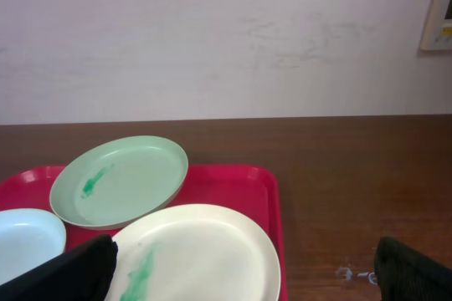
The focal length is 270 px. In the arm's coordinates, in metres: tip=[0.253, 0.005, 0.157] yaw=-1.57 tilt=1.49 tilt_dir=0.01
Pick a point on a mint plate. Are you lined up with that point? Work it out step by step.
Mint plate: at (121, 181)
Going straight down, the gripper lands: below the image
Gap right in the image ≈ -0.193 m
Gap up in the image ≈ 0.262 m
Image right, in the arm's axes = (cos(yaw), sin(yaw)) = (cos(-1.57), sin(-1.57)) = (0.001, -1.000)
Image up, in the arm's axes = (-sin(yaw), cos(yaw)) = (1.000, 0.001)
Move = gap right × image right + gap up × image up = -0.193 × (0.001, -1.000) + 0.262 × (1.000, 0.001) = (0.262, 0.193) m
New position = tip + move = (0.253, 0.005) + (0.262, 0.193) = (0.515, 0.198) m
Length of the move = √(0.262² + 0.193²) = 0.325 m
Lined up (within 0.02 m)? 0.325 ≥ 0.02, so no
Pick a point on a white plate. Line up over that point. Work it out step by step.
White plate: at (204, 250)
Going straight down, the gripper lands: below the image
Gap right in the image ≈ -0.051 m
Gap up in the image ≈ 0.136 m
Image right, in the arm's axes = (cos(yaw), sin(yaw)) = (cos(-1.57), sin(-1.57)) = (0.001, -1.000)
Image up, in the arm's axes = (-sin(yaw), cos(yaw)) = (1.000, 0.001)
Move = gap right × image right + gap up × image up = -0.051 × (0.001, -1.000) + 0.136 × (1.000, 0.001) = (0.136, 0.051) m
New position = tip + move = (0.253, 0.005) + (0.136, 0.051) = (0.389, 0.056) m
Length of the move = √(0.136² + 0.051²) = 0.145 m
Already lined up (within 0.02 m)? 0.145 ≥ 0.02, so no
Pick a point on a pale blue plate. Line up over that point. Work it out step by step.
Pale blue plate: at (16, 242)
Going straight down, the gripper lands: below the image
Gap right in the image ≈ -0.278 m
Gap up in the image ≈ 0.153 m
Image right, in the arm's axes = (cos(yaw), sin(yaw)) = (cos(-1.57), sin(-1.57)) = (0.001, -1.000)
Image up, in the arm's axes = (-sin(yaw), cos(yaw)) = (1.000, 0.001)
Move = gap right × image right + gap up × image up = -0.278 × (0.001, -1.000) + 0.153 × (1.000, 0.001) = (0.153, 0.278) m
New position = tip + move = (0.253, 0.005) + (0.153, 0.278) = (0.406, 0.283) m
Length of the move = √(0.153² + 0.278²) = 0.317 m
Already lined up (within 0.02 m)? 0.317 ≥ 0.02, so no
